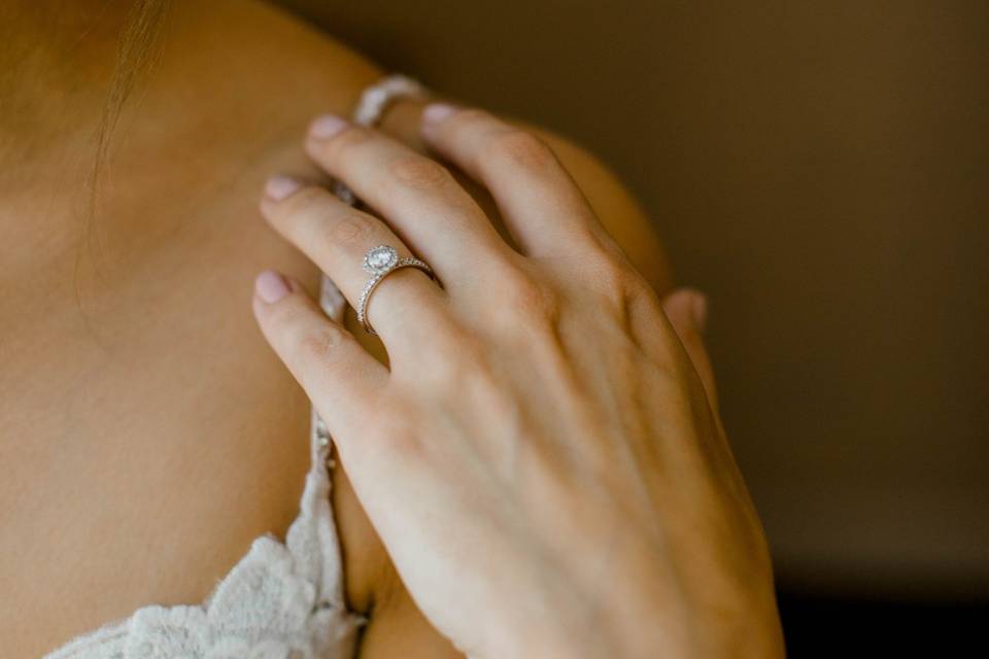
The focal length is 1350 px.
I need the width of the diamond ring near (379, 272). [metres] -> Width-wise, the diamond ring near (379, 272) comes in at 0.019 meters.
